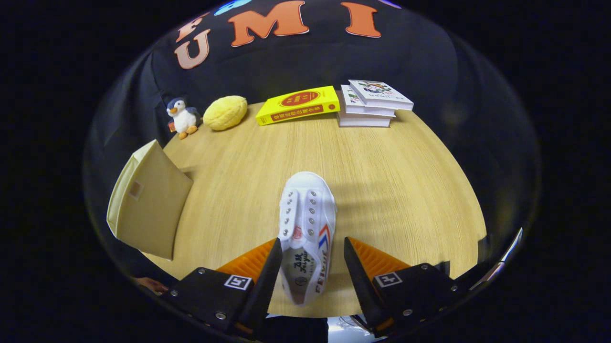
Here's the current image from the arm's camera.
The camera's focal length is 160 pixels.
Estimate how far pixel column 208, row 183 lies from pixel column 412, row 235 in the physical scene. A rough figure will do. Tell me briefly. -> Around 450 millimetres.
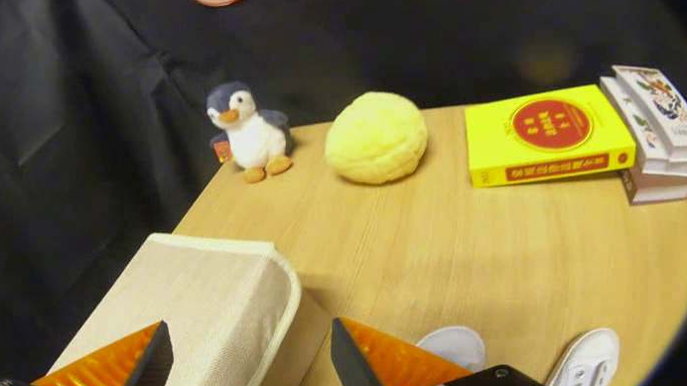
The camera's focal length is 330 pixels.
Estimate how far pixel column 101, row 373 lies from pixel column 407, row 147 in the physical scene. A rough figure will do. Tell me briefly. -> Around 476 millimetres.
